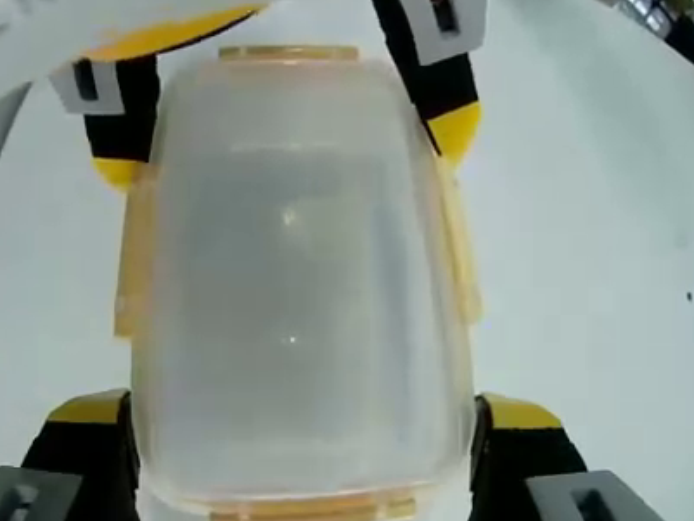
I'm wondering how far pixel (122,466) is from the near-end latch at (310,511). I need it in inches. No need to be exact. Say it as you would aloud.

two inches

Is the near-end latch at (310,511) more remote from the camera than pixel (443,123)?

no

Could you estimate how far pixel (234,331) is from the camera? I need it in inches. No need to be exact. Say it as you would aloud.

six inches

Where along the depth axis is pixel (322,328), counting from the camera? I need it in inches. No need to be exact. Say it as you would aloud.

six inches

